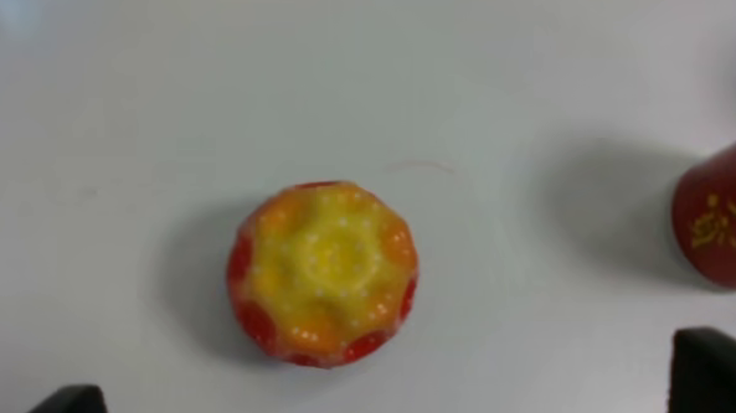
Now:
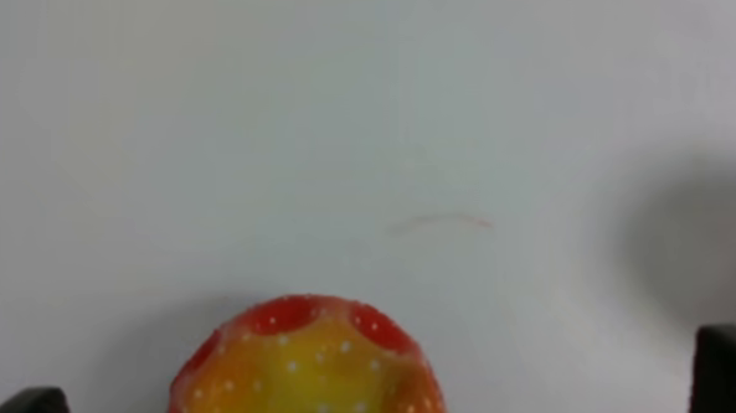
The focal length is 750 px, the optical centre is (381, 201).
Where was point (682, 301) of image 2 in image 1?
[580, 241]
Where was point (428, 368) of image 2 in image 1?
[406, 229]
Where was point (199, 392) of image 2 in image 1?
[263, 218]
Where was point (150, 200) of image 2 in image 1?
[218, 135]
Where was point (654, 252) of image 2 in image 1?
[563, 206]
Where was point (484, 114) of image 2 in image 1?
[450, 104]
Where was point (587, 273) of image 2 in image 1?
[516, 215]
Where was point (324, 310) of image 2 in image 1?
[342, 185]
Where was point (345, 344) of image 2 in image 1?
[357, 194]
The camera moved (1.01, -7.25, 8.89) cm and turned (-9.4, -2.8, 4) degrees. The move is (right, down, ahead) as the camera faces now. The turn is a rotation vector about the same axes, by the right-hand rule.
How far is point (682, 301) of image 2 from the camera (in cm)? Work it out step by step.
In image 1: (580, 241)
Lens distortion: small
With the camera's turn undone = (580, 241) rotated by (9.4, 2.8, -4) degrees = (619, 102)
Parallax in y = 102 - 301 = -199 px
Pixels from centre = 102 - 201 = -99 px
Depth = (focal length * move down - pixels from centre * move ahead) / parallax = (750 * (-7.25) - (-99) * 8.89) / (-199) = (-5437.5 - (-880.11)) / (-199) = -4557.39 / (-199) = 22.9 cm
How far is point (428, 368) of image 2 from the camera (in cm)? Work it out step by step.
In image 1: (406, 229)
Lens distortion: small
With the camera's turn undone = (406, 229) rotated by (9.4, 2.8, -4) degrees = (441, 102)
Parallax in y = 102 - 368 = -266 px
Pixels from centre = 102 - 201 = -99 px
Depth = (focal length * move down - pixels from centre * move ahead) / parallax = (750 * (-7.25) - (-99) * 8.89) / (-266) = (-5437.5 - (-880.11)) / (-266) = -4557.39 / (-266) = 17.1 cm
